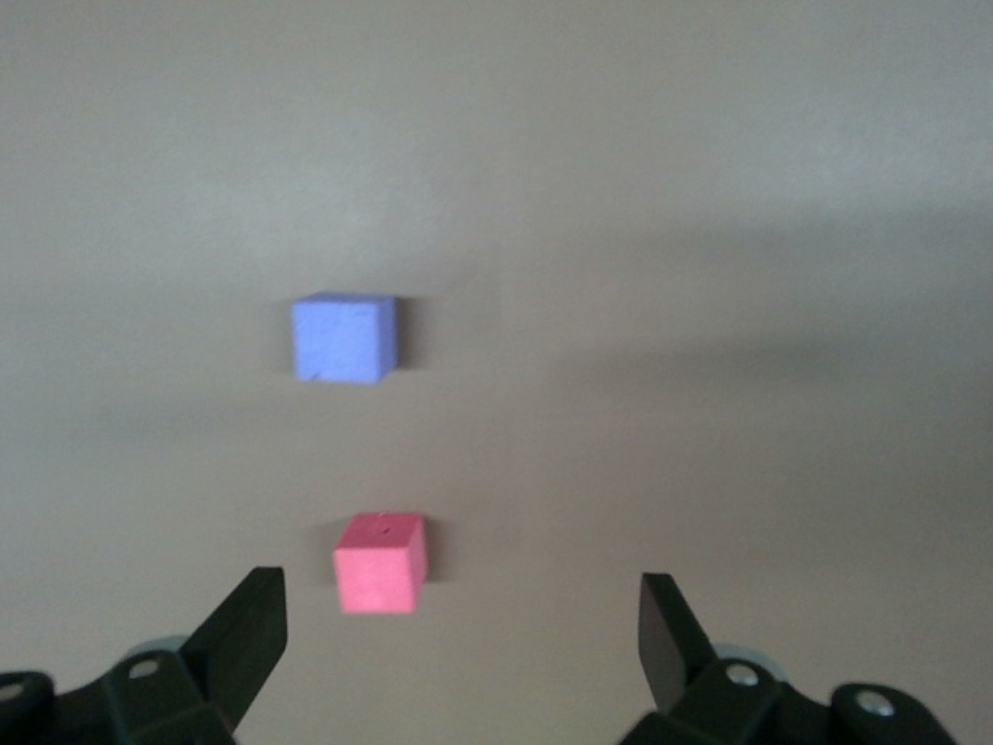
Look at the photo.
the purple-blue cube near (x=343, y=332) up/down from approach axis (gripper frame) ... 72 millimeters up
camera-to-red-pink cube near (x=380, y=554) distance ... 479 millimeters
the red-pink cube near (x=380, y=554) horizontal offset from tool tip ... 86 millimeters left
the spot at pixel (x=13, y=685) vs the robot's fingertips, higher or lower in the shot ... lower
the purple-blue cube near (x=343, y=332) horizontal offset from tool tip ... 104 millimeters left
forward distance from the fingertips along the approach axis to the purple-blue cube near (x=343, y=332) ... 277 millimeters
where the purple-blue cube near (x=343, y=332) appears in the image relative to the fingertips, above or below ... above
